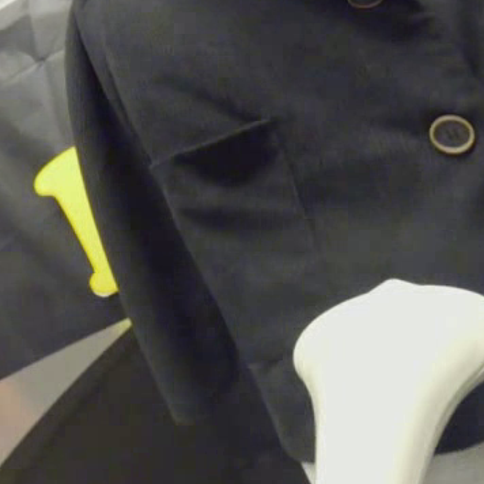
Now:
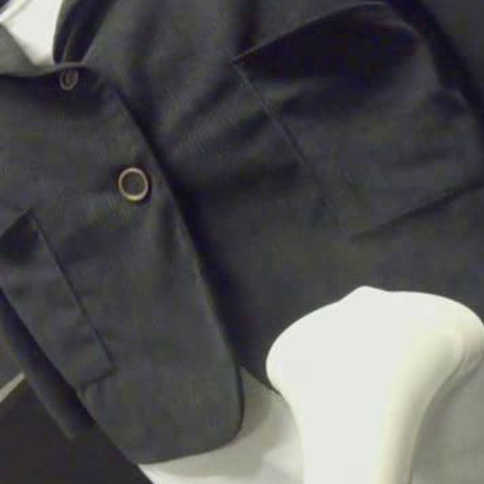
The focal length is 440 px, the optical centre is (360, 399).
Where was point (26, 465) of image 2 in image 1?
[115, 456]
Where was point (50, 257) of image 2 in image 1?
[290, 187]
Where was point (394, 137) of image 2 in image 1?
out of view
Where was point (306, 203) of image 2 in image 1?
out of view
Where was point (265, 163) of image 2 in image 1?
out of view
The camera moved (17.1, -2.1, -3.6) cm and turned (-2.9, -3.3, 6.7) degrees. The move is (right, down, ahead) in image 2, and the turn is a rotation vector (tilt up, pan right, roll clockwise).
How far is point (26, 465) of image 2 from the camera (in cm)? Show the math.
Match in image 1: (115, 456)
Lens distortion: too large to triangulate
Depth by eye ~ 33.3 cm
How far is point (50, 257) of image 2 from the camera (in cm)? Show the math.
Match in image 1: (290, 187)
Lens distortion: too large to triangulate
Depth by eye ~ 23.0 cm
